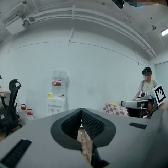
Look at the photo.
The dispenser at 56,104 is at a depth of 768 mm.
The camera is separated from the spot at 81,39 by 1144 mm.
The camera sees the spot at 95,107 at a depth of 1178 mm.
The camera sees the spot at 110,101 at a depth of 1244 mm.
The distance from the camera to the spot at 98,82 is 1189 mm.
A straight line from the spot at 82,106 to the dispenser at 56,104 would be 575 mm long.
